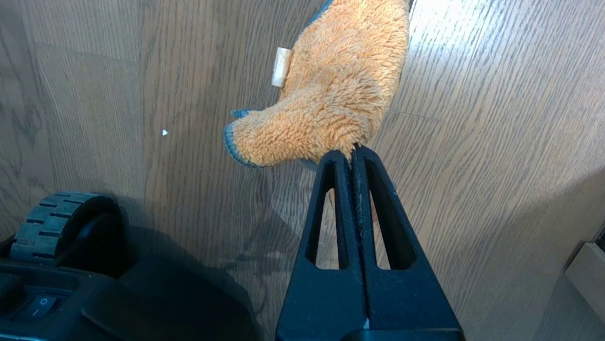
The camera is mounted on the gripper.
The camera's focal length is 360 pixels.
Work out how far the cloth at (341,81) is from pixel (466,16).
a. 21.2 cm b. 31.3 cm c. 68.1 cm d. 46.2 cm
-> b
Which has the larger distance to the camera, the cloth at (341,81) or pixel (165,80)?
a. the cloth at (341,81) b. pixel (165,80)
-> b
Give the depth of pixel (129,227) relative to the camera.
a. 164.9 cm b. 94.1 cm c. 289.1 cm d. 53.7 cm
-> d
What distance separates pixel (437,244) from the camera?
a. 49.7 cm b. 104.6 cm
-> a
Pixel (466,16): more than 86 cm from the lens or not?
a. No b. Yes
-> a
